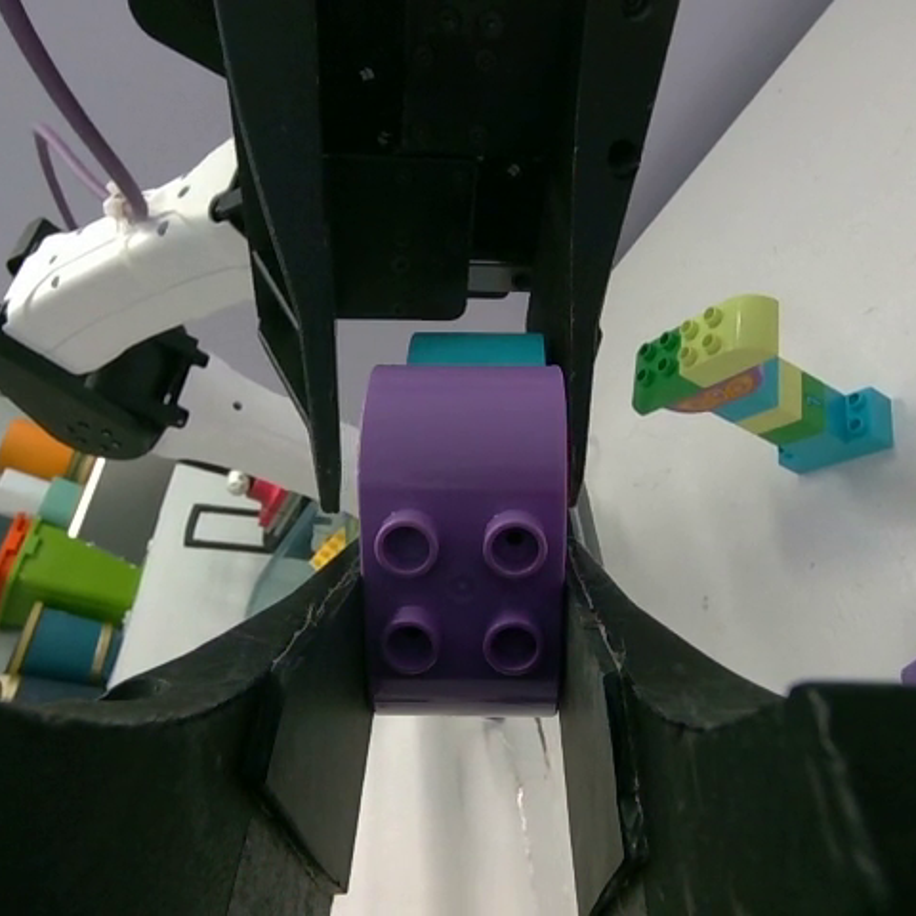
If they were exactly equal in size, which would fill less of the frame: the green brick near <659, 390> or the purple brick near <464, 447>?
The green brick
Suppose the picture is shown in a mirror. Does the green brick near <659, 390> then appear on the right?
No
From the camera's view, which side of the green brick near <659, 390> should I push, left or right, to slide it toward the purple brick near <464, 447>?
Right
Switching sharp focus from the purple brick near <464, 447> to the green brick near <659, 390>, should the focus distance move farther or nearer?
Farther
